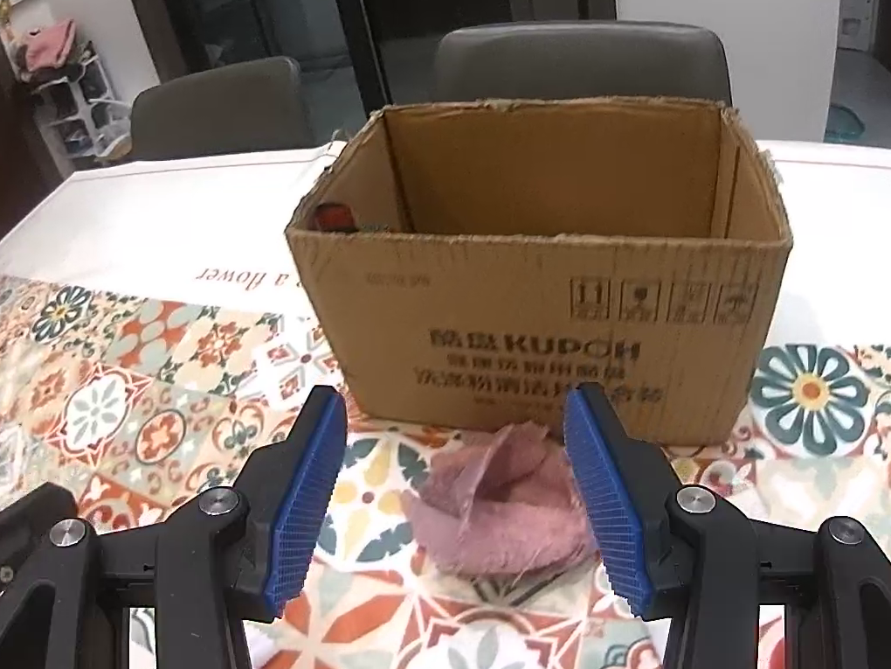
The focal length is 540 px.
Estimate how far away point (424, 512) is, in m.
0.250
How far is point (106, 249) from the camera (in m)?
0.591
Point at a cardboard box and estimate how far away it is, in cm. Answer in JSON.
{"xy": [531, 250], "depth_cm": 21.3}
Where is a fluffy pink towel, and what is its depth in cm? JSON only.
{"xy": [497, 507], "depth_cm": 22.0}
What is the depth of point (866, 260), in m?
0.359
